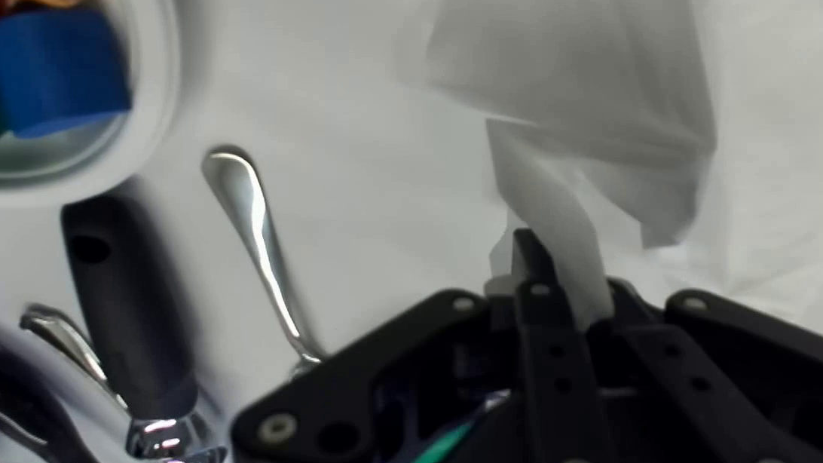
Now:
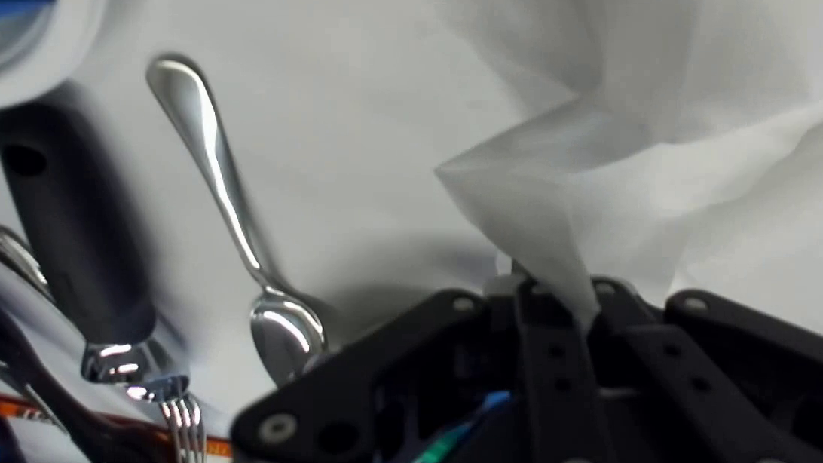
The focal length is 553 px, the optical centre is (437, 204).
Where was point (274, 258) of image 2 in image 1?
[312, 327]
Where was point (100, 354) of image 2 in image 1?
[145, 430]
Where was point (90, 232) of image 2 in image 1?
[144, 312]
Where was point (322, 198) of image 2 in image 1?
[359, 269]
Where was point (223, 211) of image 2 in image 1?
[267, 285]
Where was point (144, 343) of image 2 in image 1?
[187, 417]
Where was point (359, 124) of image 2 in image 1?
[395, 199]
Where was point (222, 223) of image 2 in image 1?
[265, 296]
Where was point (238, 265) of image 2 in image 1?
[278, 335]
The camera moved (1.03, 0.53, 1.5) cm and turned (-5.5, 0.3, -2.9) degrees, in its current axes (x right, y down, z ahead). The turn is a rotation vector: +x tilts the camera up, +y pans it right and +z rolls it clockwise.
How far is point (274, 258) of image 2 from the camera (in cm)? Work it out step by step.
Match in image 1: (312, 327)
Lens distortion: small
With the camera's turn undone = (312, 327) rotated by (5.5, -0.3, 2.9) degrees = (306, 266)
Parallax in x = 306 - 274 = 32 px
Pixels from centre = 306 - 437 = -131 px
Depth = (focal length * move right - pixels from centre * move ahead) / parallax = (553 * 1.03 - (-131) * 1.5) / 32 = (569.59 - (-196.5)) / 32 = 766.09 / 32 = 23.9 cm
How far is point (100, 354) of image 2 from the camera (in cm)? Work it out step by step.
Match in image 1: (145, 430)
Lens distortion: small
With the camera's turn undone = (145, 430) rotated by (5.5, -0.3, 2.9) degrees = (141, 356)
Parallax in x = 141 - 100 = 41 px
Pixels from centre = 141 - 437 = -296 px
Depth = (focal length * move right - pixels from centre * move ahead) / parallax = (553 * 1.03 - (-296) * 1.5) / 41 = (569.59 - (-444)) / 41 = 1013.59 / 41 = 24.7 cm
